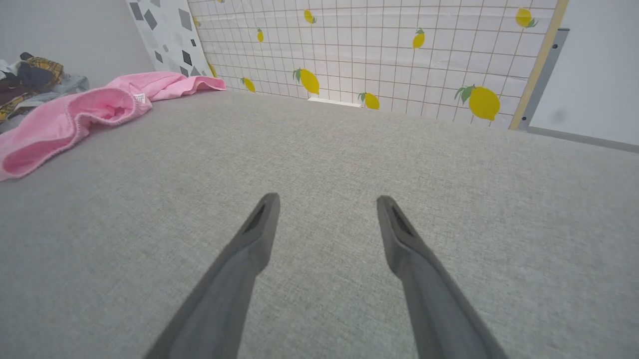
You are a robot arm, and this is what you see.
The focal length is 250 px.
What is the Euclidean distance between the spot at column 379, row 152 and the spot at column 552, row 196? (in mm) 131
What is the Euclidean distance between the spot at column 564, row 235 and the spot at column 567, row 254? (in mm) 15
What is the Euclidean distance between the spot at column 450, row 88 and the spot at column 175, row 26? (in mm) 1107
